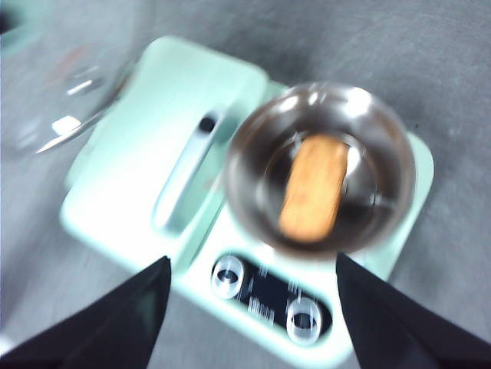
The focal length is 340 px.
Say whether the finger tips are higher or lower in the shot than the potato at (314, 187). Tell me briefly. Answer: In the shot, the finger tips appear lower than the potato at (314, 187).
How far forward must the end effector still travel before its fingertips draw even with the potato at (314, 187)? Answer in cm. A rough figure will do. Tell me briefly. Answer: Estimated 15 centimetres.
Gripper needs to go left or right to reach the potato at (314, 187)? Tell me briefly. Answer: Should be right.
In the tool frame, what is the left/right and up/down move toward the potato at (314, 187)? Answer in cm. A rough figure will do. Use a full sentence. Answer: Move the gripper 5 centimetres to the right and 3 centimetres down.
